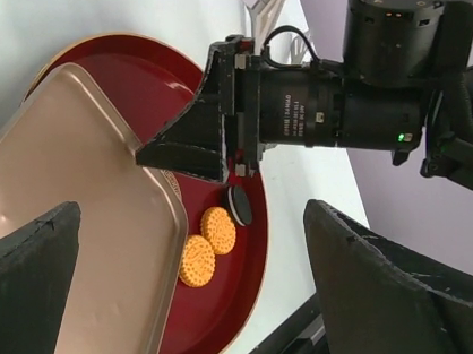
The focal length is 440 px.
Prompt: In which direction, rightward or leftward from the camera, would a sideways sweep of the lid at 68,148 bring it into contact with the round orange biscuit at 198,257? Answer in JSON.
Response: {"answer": "rightward"}

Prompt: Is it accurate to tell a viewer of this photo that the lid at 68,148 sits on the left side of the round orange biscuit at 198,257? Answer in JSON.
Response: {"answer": "yes"}

